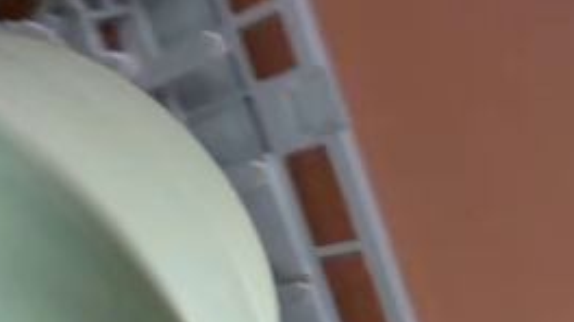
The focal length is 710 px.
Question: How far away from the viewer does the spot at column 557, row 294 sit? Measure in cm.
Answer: 42.6 cm

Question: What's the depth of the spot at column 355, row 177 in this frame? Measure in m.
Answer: 0.343 m

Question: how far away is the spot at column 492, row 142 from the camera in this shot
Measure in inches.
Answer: 16.8 in

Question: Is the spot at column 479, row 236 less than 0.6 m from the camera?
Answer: yes

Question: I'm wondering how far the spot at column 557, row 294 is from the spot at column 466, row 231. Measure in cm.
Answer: 6.5 cm

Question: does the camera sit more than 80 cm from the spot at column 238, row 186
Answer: no

